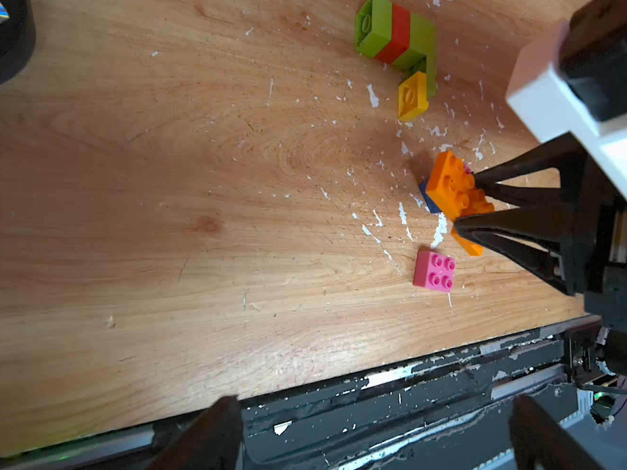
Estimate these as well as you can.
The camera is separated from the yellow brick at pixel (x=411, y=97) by twenty-eight centimetres.
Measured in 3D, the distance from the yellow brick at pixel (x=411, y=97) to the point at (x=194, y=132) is eighteen centimetres.
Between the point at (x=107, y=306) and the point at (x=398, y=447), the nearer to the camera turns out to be the point at (x=107, y=306).
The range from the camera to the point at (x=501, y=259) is thirty-four centimetres.
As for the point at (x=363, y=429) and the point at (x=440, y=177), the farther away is the point at (x=363, y=429).
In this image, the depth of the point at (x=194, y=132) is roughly twenty-four centimetres.
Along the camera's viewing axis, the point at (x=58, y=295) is twenty-one centimetres out.
